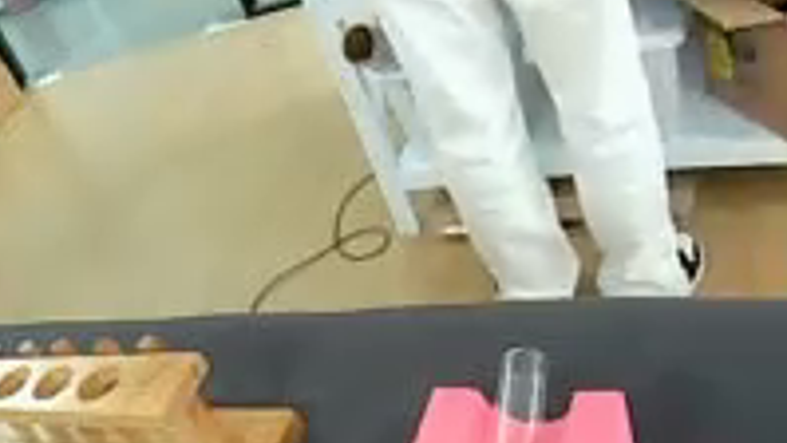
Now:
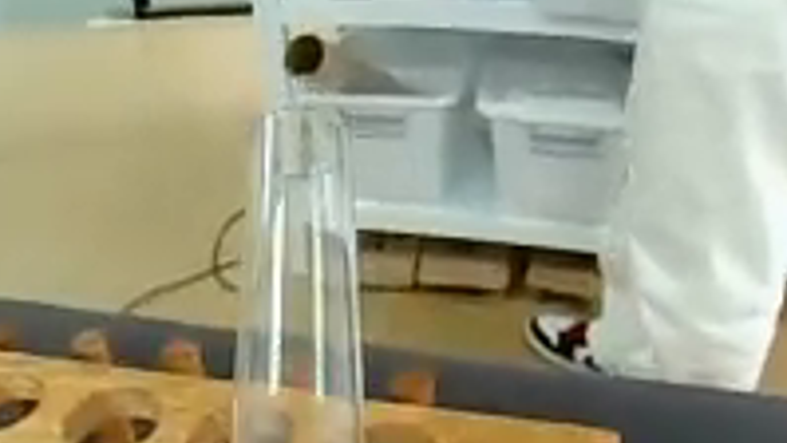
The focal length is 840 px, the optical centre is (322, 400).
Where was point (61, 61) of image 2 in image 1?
[187, 70]
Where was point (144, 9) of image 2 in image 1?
[253, 8]
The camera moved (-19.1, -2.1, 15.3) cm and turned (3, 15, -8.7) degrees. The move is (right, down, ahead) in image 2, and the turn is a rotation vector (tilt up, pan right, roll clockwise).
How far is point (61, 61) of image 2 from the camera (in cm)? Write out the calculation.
Match in image 1: (187, 70)
Lens distortion: too large to triangulate
Depth by eye ~ 293.3 cm
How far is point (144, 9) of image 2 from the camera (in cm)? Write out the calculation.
Match in image 1: (253, 8)
Lens distortion: too large to triangulate
Depth by eye ~ 326.6 cm
